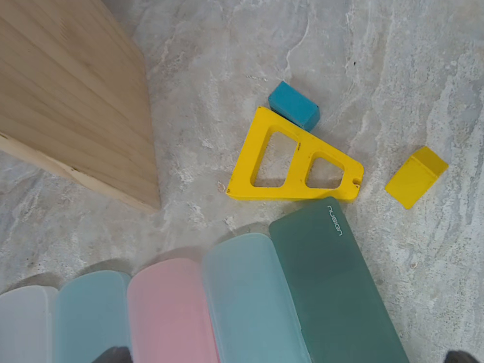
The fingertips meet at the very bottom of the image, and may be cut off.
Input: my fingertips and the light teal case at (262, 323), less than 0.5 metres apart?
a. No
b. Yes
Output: b
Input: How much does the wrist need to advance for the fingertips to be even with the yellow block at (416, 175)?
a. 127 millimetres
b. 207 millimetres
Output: b
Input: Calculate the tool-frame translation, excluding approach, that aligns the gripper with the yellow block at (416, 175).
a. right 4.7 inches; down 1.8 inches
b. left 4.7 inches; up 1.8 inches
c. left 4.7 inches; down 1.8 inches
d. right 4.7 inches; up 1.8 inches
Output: a
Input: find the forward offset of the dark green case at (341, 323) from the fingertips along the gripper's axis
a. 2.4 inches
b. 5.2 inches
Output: b
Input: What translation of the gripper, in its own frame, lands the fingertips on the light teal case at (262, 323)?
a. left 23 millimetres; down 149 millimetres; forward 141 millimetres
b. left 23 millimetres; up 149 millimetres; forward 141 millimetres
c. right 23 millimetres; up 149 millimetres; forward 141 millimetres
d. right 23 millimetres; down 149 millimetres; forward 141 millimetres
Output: a
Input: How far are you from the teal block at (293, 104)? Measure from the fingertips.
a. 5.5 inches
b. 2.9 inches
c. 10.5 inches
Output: c
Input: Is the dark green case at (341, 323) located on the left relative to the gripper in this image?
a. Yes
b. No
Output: b
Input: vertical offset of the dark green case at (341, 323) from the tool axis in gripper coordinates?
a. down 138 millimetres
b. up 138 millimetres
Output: a
